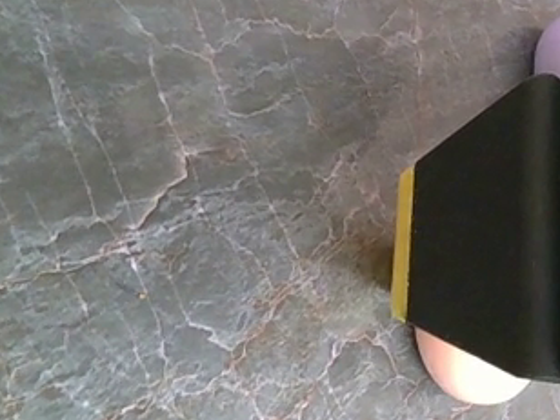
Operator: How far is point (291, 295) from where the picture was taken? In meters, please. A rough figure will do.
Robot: 0.17 m
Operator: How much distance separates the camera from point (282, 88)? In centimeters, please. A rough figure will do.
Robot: 17 cm
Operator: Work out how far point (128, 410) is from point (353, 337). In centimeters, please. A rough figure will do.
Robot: 6 cm
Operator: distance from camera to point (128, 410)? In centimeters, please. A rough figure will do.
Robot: 14 cm
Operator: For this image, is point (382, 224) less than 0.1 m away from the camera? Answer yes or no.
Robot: no
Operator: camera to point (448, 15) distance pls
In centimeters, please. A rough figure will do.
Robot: 21 cm
